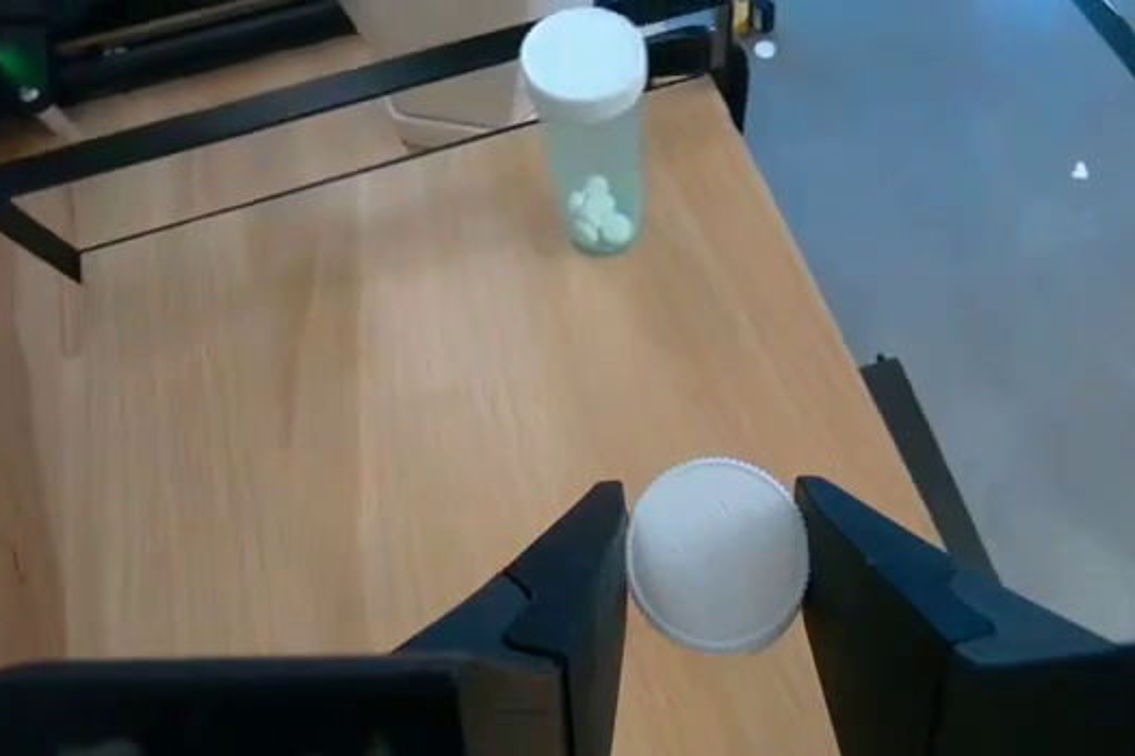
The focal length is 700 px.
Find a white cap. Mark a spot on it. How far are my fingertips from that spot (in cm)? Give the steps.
Where the fingertips would meet: pixel (717, 509), depth ≈ 10.9 cm
White cap: pixel (583, 59), depth ≈ 14.2 cm
Forward = object depth − fingertip depth = 14.2 − 10.9 = 3.3 cm
Right of the fingertips ≈ -2.4 cm
Down from the fingertips ≈ -8.6 cm
Total distance = √(forward² + right² + down²) = √(3.3² + (-2.4)² + (-8.6)²) = 9.5 cm
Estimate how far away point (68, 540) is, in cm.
31.6
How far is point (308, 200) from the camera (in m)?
0.204
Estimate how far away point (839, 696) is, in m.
0.084
